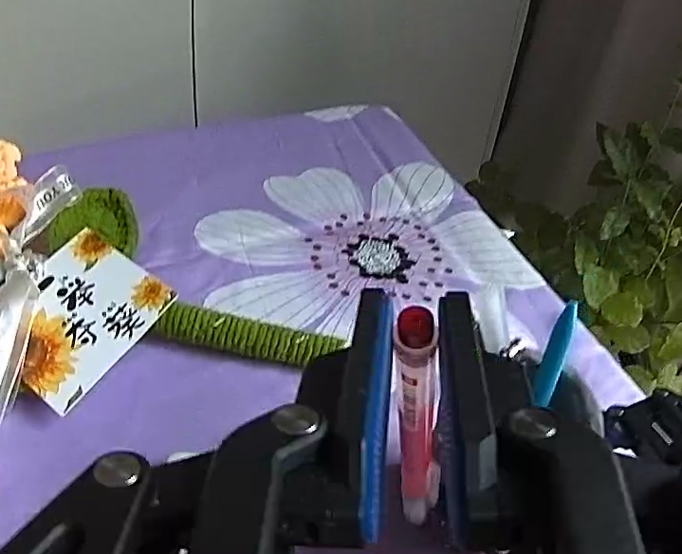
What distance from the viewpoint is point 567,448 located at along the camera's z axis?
71 mm

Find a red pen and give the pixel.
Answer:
[415, 397]

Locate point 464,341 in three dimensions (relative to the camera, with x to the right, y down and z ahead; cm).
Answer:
(2.1, 1.2, 10.0)

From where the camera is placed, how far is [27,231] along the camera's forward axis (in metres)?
0.357

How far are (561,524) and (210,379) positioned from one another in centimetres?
30.8

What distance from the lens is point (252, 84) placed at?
749 mm

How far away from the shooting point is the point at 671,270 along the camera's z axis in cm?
62.4

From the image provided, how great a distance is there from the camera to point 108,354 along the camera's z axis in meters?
0.321

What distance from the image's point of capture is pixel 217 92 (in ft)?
2.414

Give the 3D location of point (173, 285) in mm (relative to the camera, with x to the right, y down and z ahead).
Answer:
(-117, 9, 397)

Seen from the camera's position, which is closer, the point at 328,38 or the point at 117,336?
the point at 117,336

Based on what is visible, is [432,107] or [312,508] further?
[432,107]

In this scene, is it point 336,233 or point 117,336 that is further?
point 336,233

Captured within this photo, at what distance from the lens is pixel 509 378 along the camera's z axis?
0.092 metres

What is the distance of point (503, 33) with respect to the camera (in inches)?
33.62

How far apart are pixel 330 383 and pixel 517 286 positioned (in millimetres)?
352

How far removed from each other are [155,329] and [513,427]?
0.307 m

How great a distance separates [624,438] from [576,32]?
78.6 centimetres
